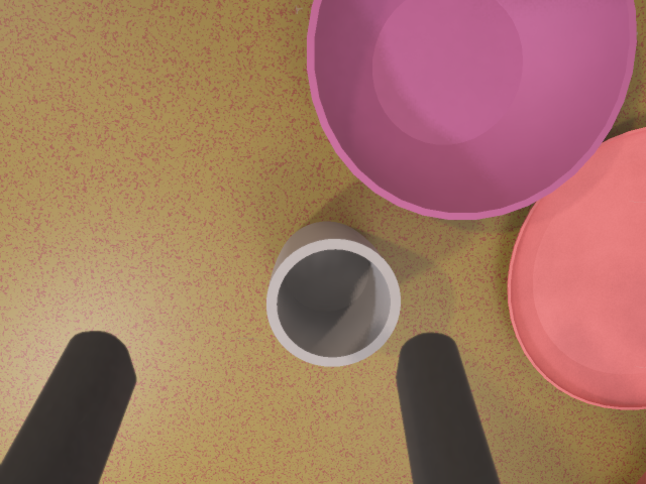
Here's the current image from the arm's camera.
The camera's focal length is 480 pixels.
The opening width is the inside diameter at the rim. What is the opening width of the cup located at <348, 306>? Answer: 4.6 cm
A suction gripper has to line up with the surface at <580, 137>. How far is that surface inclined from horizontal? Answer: 66 deg
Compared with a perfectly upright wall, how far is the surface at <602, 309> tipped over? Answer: 90 deg
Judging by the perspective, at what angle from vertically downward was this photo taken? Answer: 13 deg
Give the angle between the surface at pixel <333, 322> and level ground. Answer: 87 deg
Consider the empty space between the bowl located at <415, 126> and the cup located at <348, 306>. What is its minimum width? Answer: 2.0 cm
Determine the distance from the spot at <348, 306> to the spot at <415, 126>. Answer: 9.5 cm
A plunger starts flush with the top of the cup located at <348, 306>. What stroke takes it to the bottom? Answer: 4.9 cm
